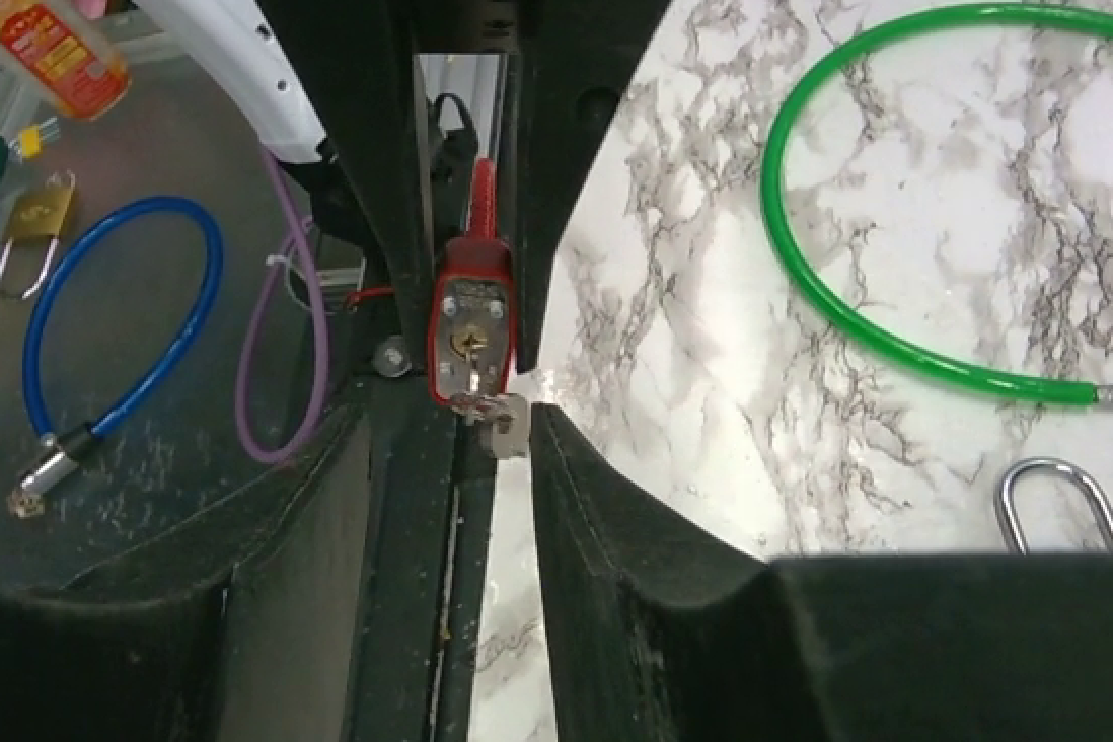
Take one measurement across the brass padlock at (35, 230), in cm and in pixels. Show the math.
Real span ≈ 11.1 cm
Edges: (13, 299), (51, 186)
Apparent span = sqrt((51 - 13)^2 + (299 - 186)^2) = 119 px
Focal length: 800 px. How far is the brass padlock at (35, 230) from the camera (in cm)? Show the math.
Depth = focal length * real span / apparent span = 800 * 11.1 / 119 = 74.6 cm
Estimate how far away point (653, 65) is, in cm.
58.5
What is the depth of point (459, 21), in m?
0.169
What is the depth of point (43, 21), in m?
0.681
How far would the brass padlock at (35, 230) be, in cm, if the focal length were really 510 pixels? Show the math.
Depth = focal length * real span / apparent span = 510 * 11.1 / 119 = 47.6 cm
